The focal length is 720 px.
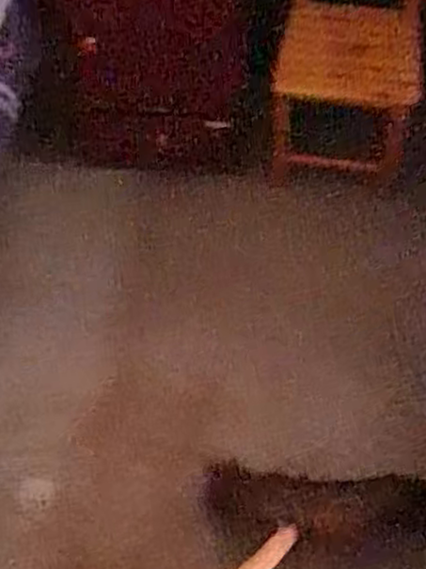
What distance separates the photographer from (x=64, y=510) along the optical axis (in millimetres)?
1266

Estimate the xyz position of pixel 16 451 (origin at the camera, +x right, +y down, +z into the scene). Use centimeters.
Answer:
(-36.7, 31.4, 132.3)

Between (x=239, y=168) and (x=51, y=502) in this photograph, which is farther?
(x=239, y=168)

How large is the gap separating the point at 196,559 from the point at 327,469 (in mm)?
277

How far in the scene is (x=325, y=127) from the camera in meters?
1.490

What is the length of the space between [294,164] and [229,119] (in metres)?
0.162

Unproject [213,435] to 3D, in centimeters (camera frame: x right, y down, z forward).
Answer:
(0.2, 28.3, 132.2)

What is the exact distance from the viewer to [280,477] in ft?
4.045

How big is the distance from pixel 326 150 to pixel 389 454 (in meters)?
0.648

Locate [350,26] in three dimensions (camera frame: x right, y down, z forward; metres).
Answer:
(0.267, -0.495, 1.459)

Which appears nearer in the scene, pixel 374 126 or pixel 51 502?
pixel 51 502

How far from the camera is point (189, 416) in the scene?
4.447 ft

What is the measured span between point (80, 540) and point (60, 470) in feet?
0.453

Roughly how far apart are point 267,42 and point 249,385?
0.705 metres

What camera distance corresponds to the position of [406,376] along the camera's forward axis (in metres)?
1.263

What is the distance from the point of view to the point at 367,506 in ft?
3.871

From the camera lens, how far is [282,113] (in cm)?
148.2

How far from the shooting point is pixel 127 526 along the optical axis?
4.107 feet

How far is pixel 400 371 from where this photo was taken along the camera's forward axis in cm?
127.5

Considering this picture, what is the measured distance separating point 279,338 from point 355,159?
39.7cm
